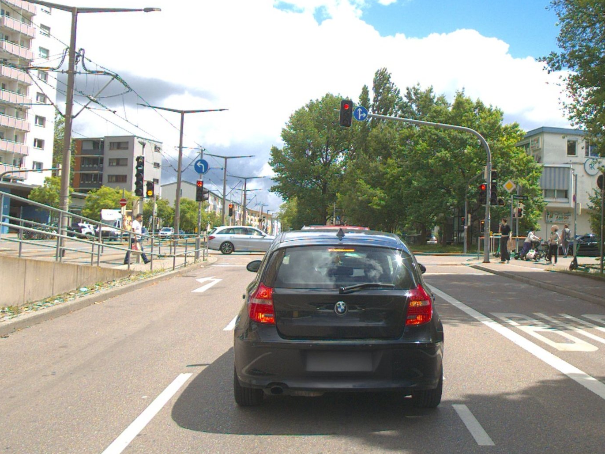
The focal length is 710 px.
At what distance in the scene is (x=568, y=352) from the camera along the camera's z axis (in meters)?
8.38

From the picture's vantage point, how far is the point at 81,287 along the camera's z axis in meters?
14.0

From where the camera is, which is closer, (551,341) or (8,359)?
(8,359)

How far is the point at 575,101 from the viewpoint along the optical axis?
2273cm

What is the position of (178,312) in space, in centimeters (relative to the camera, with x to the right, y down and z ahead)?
(-205, 135, 1198)

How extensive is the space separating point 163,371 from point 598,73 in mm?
13088

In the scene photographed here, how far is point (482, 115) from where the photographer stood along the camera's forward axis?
195 ft

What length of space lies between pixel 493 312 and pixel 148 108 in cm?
4427

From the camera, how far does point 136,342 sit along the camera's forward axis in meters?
9.05

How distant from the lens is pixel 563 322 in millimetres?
11270

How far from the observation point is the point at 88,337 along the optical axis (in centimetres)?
938

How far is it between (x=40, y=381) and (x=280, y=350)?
287cm

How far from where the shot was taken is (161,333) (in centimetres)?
982

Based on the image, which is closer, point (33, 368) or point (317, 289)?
point (317, 289)

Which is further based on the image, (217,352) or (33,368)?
(217,352)

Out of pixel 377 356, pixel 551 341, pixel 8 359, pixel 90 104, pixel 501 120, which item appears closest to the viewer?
pixel 377 356

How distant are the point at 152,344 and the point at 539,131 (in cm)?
5847

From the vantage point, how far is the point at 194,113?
5335cm

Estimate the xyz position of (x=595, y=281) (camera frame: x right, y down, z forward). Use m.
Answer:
(7.77, 1.38, 18.42)

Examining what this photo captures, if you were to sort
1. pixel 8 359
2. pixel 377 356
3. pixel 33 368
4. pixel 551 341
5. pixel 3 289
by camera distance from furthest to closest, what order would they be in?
pixel 3 289
pixel 551 341
pixel 8 359
pixel 33 368
pixel 377 356

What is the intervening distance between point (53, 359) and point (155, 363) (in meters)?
1.14

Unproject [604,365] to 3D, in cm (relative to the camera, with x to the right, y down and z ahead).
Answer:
(331, 145, 764)

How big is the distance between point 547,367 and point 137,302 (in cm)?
843
